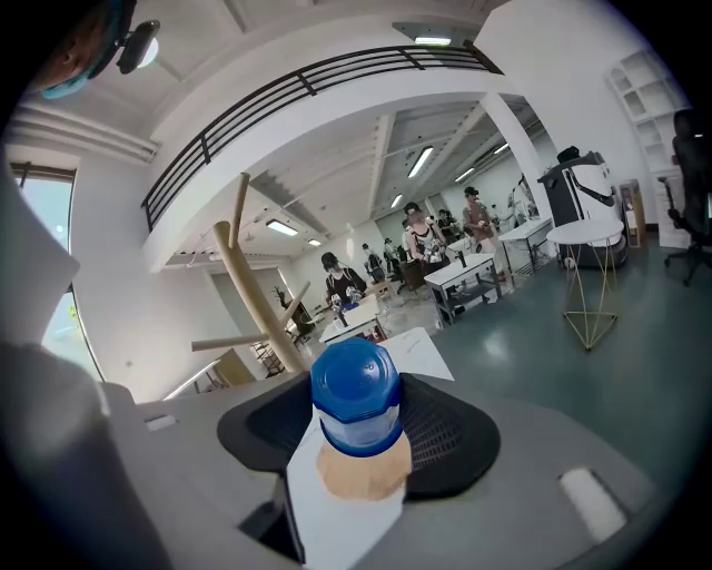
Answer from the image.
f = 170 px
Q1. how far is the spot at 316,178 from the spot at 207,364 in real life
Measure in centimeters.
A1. Around 357.0 centimeters

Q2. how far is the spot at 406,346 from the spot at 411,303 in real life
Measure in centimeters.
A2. Around 328.2 centimeters

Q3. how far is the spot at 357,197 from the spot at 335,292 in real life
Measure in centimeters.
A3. Around 347.7 centimeters

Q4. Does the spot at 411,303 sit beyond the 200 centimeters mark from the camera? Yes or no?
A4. Yes

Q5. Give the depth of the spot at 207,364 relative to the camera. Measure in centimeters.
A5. Around 203.2 centimeters

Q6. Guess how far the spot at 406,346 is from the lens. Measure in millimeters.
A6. Around 408 millimeters

